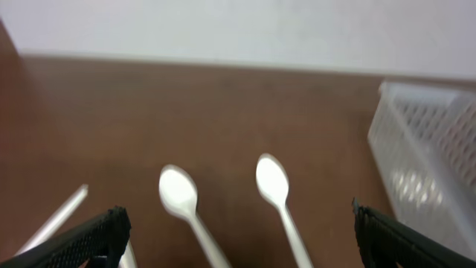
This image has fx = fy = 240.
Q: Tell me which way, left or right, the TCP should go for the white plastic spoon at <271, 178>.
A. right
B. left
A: A
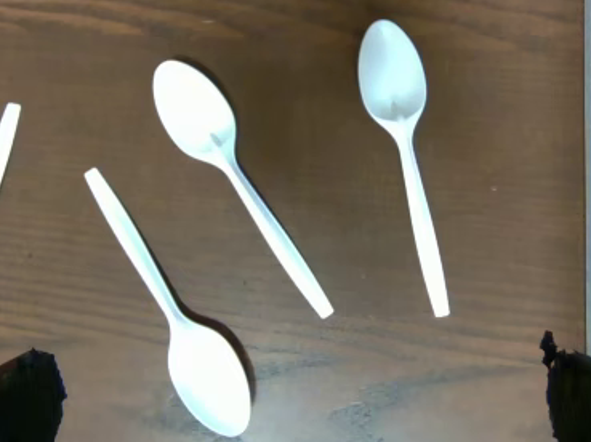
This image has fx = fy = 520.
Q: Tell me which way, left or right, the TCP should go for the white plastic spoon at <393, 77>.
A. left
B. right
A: B
